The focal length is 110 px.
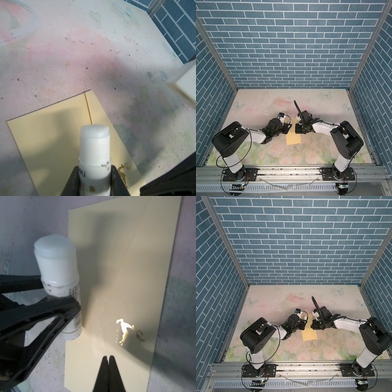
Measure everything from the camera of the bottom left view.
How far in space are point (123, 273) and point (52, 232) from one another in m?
0.11

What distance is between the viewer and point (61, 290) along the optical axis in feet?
0.27

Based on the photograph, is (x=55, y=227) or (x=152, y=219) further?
(x=55, y=227)

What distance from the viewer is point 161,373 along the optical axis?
9.0cm

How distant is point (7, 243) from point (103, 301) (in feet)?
0.74

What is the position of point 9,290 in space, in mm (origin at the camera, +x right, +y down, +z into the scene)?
(-69, -2, 93)

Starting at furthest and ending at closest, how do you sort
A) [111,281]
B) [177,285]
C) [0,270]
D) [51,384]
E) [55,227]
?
[0,270]
[51,384]
[55,227]
[111,281]
[177,285]

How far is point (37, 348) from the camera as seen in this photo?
0.319 ft

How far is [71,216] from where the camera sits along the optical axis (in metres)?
0.13

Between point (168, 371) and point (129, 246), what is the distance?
10.5cm

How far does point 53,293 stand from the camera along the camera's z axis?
0.271 ft

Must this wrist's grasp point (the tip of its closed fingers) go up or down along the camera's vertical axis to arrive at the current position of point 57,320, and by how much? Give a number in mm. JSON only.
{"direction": "up", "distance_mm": 34}

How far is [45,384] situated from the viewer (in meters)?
0.20

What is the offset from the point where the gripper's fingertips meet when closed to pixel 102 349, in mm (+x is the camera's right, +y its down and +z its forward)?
(-2, 4, 30)

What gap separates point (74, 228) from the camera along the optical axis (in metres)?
0.13

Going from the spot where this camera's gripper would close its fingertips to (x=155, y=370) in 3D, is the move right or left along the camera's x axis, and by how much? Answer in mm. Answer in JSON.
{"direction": "right", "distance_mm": 45}

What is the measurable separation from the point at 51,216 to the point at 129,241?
115 mm

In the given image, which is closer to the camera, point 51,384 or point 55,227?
point 55,227

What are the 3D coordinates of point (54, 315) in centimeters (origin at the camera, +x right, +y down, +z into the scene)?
(-3.1, 1.5, 8.3)

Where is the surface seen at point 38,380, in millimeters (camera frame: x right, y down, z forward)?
(-113, 154, 213)

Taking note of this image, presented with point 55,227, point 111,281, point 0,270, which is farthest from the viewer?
point 0,270

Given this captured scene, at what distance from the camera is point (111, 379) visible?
0.07 metres

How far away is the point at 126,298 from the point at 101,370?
0.191 ft

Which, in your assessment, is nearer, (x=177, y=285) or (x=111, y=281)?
(x=177, y=285)

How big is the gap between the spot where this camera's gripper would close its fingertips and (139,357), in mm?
33

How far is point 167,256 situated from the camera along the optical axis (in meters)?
0.08

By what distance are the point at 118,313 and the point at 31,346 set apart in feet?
0.27
